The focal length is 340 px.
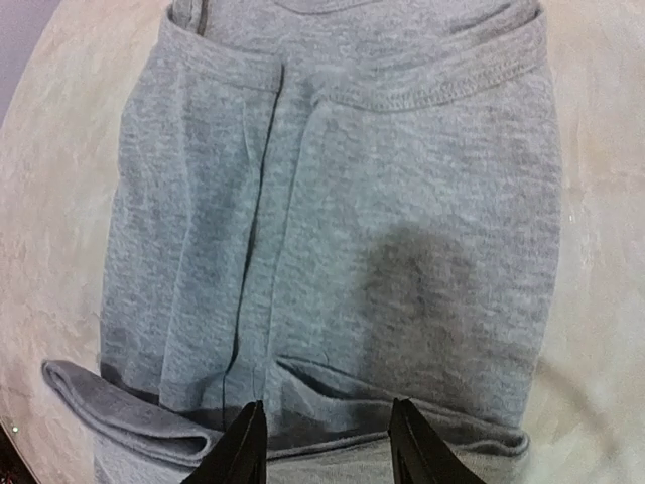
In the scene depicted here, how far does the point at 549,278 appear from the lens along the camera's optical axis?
105 millimetres

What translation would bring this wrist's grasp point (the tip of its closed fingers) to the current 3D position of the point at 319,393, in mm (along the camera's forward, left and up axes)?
(30, 3, -6)

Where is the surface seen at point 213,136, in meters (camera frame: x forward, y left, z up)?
(0.142, 0.049, 0.046)

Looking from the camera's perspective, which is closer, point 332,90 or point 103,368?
point 332,90

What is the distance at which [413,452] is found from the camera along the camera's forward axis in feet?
0.218

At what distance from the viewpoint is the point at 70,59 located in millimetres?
212

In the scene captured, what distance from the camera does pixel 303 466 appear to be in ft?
0.406

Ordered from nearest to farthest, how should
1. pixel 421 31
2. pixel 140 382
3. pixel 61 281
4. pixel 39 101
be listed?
pixel 421 31 → pixel 140 382 → pixel 61 281 → pixel 39 101

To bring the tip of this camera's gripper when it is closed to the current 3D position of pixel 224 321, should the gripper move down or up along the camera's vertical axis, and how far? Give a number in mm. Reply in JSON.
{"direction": "up", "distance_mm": 20}

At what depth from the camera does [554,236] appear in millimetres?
106

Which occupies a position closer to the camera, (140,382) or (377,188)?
(377,188)

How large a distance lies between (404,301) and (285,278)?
0.148 feet

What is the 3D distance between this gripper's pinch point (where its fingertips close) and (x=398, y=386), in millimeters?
36

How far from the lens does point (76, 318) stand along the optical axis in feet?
0.595

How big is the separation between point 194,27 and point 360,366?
19.1 cm

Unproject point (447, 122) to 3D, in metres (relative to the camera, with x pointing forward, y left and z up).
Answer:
(0.121, -0.048, 0.045)

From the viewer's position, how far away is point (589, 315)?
0.100 m

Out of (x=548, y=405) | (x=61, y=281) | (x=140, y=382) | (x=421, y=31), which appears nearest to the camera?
(x=548, y=405)

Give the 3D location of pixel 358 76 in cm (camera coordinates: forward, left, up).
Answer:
(13.3, -1.4, 6.9)

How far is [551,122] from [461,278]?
0.235 feet

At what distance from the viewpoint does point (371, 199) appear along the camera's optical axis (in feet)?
0.411

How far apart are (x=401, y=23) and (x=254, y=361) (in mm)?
157

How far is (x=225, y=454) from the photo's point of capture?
0.064m

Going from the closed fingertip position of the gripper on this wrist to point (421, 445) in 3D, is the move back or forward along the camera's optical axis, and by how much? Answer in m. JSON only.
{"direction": "back", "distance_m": 0.027}

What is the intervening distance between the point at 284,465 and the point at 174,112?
17.2 cm

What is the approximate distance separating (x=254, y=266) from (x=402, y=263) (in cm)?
5.8

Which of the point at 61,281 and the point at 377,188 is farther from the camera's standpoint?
the point at 61,281
